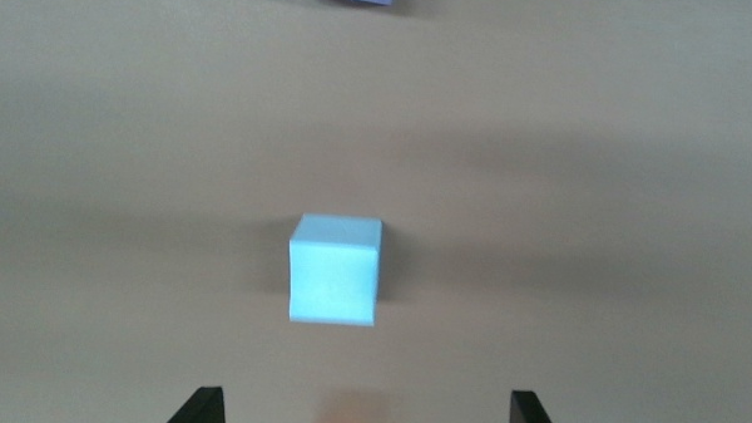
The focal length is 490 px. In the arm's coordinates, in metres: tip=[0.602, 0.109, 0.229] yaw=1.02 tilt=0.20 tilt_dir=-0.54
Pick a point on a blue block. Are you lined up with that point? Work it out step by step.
Blue block: pixel (335, 250)
Spot straight below the gripper: (386, 207)
Offset right in the picture ≈ -0.034 m
Offset up in the picture ≈ -0.012 m
Picture right, in the arm's axes = (cos(yaw), sin(yaw)) = (cos(1.02), sin(1.02)) = (0.523, 0.852)
Picture up, in the arm's axes = (-sin(yaw), cos(yaw)) = (-0.852, 0.523)
Move = offset right · picture right + offset up · picture up = -0.034 · (0.523, 0.852) + (-0.012) · (-0.852, 0.523) = (-0.008, -0.035) m
New position = tip + move = (0.602, 0.109) + (-0.008, -0.035) = (0.594, 0.074) m
Distance to move = √((-0.008)² + (-0.035)²) = 0.036 m
Lined up (within 0.02 m)? 0.036 ≥ 0.02, so no
